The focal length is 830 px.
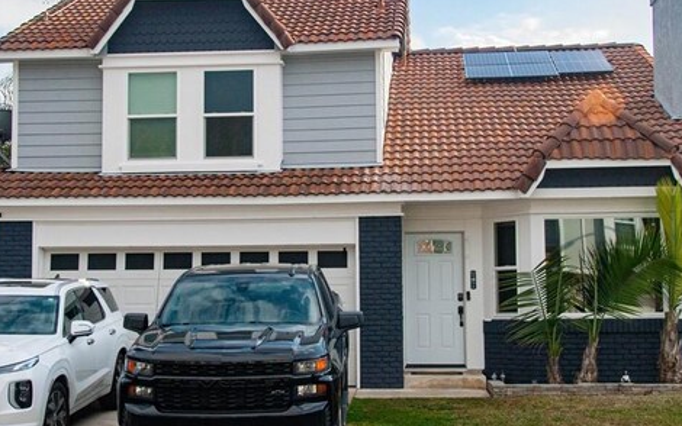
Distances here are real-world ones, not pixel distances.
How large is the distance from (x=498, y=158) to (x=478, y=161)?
1.08 ft

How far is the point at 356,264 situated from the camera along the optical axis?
12.9 metres

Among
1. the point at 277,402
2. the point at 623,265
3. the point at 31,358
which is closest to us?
the point at 277,402

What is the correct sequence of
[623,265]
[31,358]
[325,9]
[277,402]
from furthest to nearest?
[325,9]
[623,265]
[31,358]
[277,402]

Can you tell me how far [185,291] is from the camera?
8546 mm

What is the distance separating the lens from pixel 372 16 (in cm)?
1384

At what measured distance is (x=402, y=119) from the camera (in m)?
14.6

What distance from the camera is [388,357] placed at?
1260 centimetres

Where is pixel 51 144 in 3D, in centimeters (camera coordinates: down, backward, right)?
(-115, -1368, -482)

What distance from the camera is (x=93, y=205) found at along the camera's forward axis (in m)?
12.7

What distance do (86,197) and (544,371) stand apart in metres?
7.41

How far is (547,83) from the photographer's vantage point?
15.8m

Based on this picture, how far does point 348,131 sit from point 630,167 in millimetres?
4295

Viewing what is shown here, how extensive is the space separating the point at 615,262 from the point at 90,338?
7.31 meters

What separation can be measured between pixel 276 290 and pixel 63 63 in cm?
739

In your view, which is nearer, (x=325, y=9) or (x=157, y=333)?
(x=157, y=333)

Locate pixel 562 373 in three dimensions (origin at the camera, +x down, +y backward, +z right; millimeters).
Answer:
(2400, -12608, 3309)

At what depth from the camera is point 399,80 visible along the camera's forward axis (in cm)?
1629

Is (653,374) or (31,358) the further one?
(653,374)

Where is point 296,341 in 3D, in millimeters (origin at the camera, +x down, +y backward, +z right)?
(1135, -7354, -392)

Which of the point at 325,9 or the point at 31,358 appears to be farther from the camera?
the point at 325,9

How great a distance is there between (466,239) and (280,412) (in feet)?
23.5

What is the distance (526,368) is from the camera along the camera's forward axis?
501 inches
